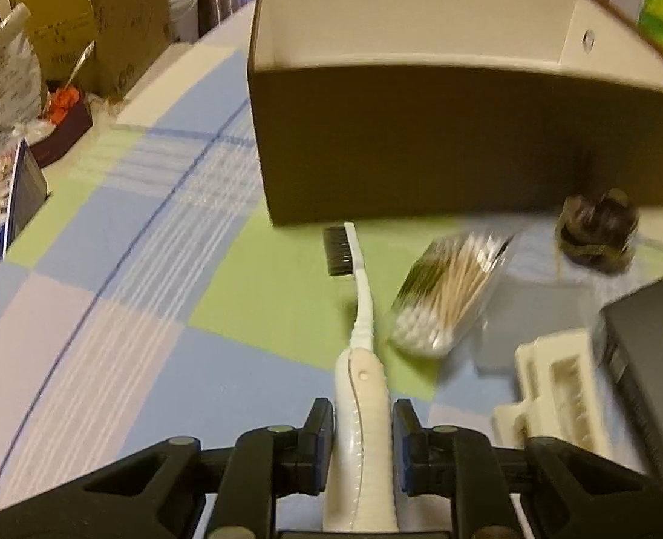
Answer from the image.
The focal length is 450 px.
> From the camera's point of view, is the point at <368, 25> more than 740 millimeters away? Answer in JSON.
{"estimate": false}
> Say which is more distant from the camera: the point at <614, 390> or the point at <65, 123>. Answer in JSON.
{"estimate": "point at <65, 123>"}
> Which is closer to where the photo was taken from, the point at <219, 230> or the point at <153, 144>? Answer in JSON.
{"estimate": "point at <219, 230>"}
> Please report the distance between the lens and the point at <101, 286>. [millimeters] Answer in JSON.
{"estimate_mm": 277}
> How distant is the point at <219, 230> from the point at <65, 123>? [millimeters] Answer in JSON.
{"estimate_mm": 786}
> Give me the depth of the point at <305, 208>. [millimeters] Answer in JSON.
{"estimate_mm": 295}
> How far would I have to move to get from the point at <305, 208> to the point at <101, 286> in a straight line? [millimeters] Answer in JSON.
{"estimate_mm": 148}
